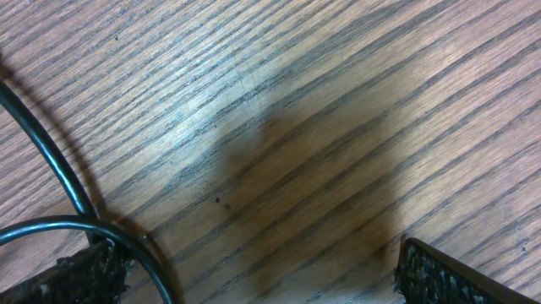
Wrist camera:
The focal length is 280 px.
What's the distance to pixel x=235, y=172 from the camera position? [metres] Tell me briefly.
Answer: Depth: 0.093 m.
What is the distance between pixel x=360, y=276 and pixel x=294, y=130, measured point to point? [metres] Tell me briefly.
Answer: Straight line: 0.056 m.
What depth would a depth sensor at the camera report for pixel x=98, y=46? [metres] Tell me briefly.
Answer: Roughly 0.091 m.
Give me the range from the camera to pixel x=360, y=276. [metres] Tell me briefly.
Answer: Approximately 0.096 m.
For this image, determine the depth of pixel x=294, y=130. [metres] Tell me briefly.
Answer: That's 0.092 m.
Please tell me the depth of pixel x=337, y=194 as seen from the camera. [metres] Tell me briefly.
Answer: About 0.094 m.
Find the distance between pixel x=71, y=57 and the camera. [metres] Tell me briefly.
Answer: Roughly 0.091 m.
